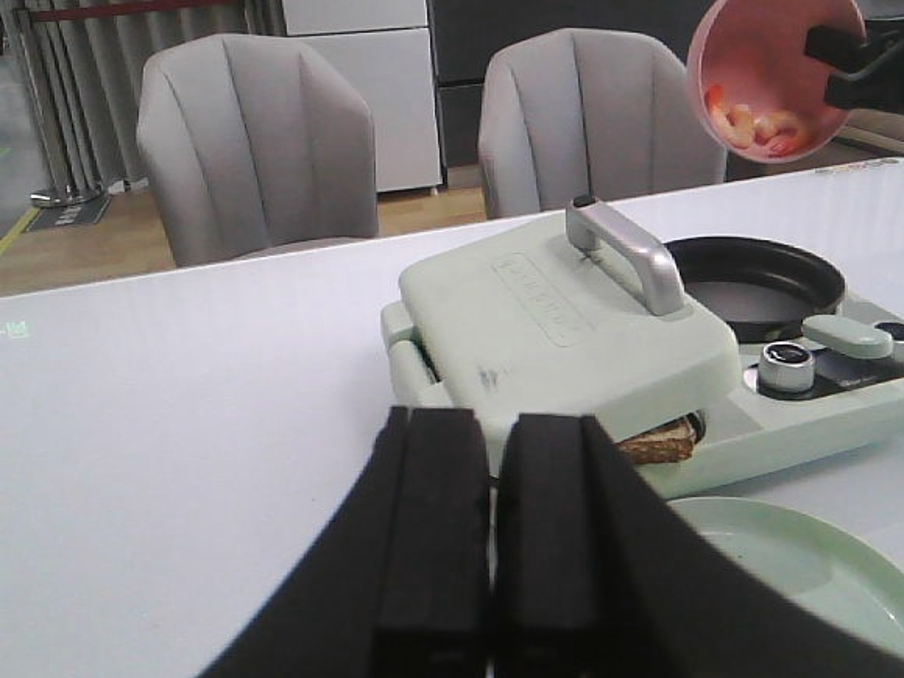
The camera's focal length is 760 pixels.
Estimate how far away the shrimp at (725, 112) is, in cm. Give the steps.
Real size ≈ 4.9 cm
Edge pixels: (706, 93), (754, 140)
Size in pixels = √((754 − 706)² + (140 − 93)²) = 67 px
Distance from the camera = focal length × real size / size in pixels = 760 × 4.9 / 67 = 55.6 cm
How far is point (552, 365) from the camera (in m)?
0.45
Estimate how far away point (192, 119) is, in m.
1.62
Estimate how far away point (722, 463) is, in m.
0.46
